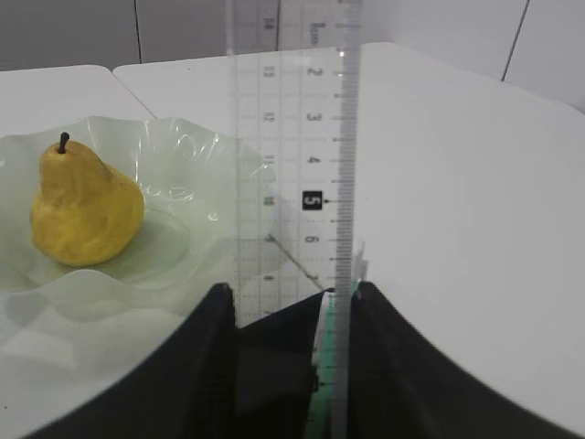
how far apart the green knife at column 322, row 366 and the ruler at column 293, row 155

about 6.0 centimeters

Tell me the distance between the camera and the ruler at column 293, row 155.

about 11.5 centimeters

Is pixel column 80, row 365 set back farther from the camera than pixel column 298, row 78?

yes

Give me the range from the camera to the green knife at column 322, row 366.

about 12.7 centimeters

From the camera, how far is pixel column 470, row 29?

about 83.3 centimeters

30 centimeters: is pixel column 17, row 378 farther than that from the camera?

no

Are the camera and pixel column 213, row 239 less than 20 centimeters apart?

no

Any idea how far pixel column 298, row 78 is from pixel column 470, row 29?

about 84.2 centimeters

